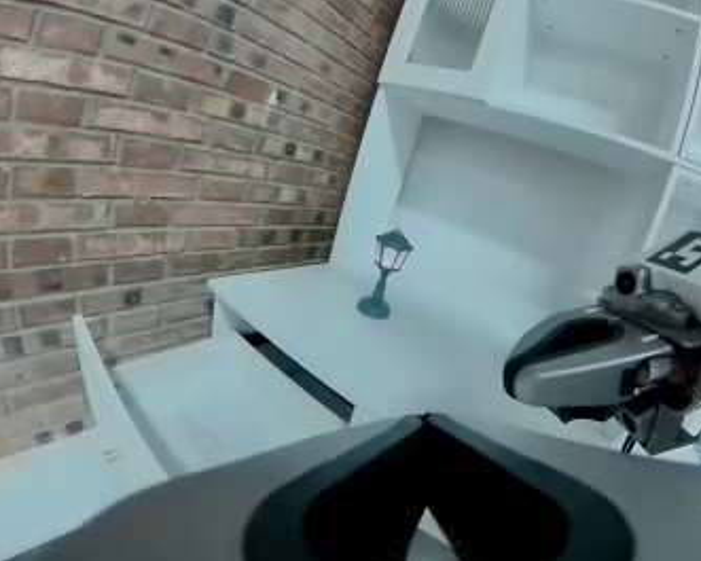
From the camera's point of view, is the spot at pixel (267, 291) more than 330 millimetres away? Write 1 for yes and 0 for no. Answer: 1
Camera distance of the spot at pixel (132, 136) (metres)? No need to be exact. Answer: ~0.51 metres
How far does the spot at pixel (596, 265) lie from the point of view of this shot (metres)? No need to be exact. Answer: ~0.71 metres
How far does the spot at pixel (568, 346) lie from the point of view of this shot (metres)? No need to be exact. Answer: ~0.19 metres
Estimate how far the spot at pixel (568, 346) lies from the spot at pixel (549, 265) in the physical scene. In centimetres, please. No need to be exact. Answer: ~73 centimetres
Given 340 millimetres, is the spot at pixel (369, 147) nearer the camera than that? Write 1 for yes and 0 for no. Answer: 0
